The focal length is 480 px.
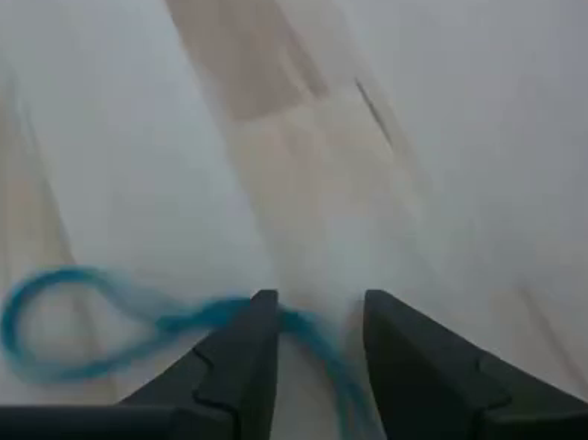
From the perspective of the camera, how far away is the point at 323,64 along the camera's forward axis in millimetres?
128

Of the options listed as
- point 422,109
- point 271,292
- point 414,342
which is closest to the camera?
point 414,342

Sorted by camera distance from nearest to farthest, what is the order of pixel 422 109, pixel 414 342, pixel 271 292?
pixel 414 342
pixel 271 292
pixel 422 109

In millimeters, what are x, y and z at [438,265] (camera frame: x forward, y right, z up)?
(116, 34, -11)

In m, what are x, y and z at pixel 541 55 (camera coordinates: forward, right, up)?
(0.132, 0.066, 0.044)

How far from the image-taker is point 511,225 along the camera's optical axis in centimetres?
11.9

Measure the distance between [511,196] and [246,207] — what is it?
6.5 cm

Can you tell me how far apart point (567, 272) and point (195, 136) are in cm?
9.6

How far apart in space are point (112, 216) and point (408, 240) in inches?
2.80

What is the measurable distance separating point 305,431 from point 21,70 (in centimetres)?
11.4

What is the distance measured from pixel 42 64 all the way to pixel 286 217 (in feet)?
0.249

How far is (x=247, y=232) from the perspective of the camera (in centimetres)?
11.5

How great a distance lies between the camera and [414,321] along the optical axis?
0.089 meters

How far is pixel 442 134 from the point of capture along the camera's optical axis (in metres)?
0.124

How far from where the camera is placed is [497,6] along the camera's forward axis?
0.135 m

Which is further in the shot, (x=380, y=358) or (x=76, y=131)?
(x=76, y=131)

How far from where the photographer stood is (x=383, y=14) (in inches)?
5.22

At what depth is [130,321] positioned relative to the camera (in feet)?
0.357

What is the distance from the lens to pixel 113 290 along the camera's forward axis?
0.110m

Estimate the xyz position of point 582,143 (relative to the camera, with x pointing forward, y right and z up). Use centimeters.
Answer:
(12.6, 7.3, 2.0)

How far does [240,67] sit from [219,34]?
11 millimetres

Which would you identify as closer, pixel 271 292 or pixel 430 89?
pixel 271 292
